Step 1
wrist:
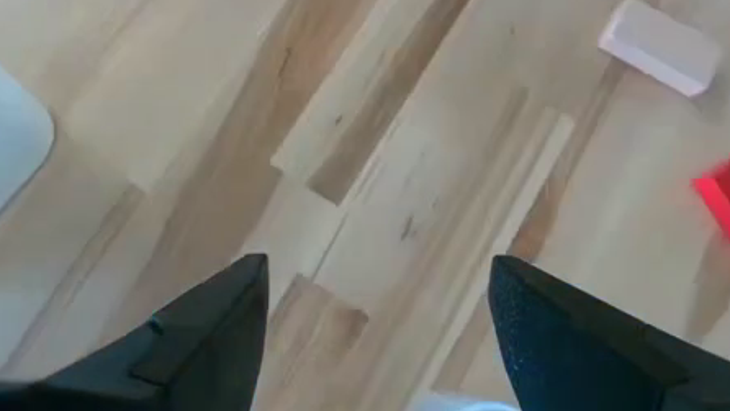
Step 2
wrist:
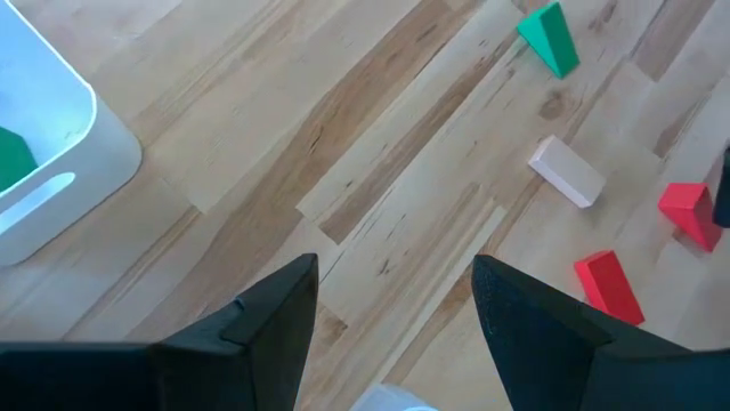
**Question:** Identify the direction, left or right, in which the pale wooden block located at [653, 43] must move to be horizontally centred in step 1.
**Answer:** left

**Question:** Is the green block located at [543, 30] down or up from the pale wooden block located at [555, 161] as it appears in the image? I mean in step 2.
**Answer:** up

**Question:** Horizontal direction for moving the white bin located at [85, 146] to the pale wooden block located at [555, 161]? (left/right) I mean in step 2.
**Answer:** right

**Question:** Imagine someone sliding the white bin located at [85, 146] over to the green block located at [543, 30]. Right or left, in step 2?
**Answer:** right

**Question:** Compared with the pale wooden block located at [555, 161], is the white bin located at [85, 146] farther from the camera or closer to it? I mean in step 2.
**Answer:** closer

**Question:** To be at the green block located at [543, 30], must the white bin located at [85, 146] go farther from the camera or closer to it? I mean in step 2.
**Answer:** farther

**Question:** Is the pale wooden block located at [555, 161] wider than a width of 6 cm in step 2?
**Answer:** no

